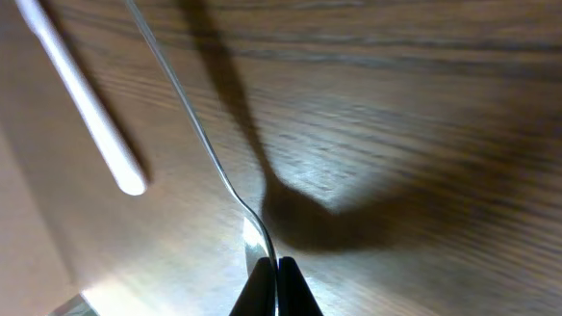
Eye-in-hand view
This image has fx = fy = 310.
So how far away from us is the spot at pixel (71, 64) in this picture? 15 centimeters from the camera.
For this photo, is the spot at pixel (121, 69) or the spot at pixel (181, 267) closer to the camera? The spot at pixel (121, 69) is nearer the lens.
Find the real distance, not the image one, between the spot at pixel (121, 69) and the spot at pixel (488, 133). approx 13 centimeters
